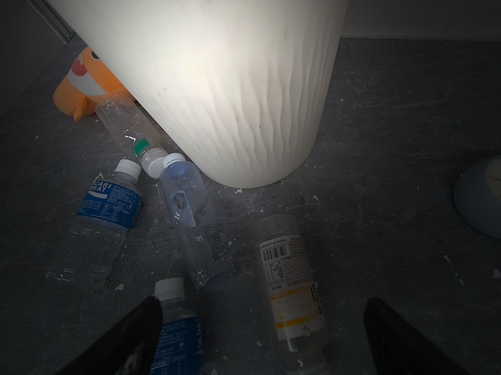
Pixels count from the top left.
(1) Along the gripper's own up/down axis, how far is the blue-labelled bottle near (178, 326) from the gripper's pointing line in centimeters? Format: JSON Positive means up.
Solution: {"up_cm": -12.2}
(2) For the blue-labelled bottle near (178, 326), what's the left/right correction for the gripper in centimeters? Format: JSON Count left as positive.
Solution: {"left_cm": 8.1}
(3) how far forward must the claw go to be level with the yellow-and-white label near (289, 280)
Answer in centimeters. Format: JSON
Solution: {"answer_cm": 8.4}
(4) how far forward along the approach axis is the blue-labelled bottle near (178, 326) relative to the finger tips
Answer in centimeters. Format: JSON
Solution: {"answer_cm": 6.6}
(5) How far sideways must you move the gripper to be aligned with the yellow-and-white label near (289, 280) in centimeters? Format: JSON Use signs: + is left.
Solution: {"left_cm": -2.7}
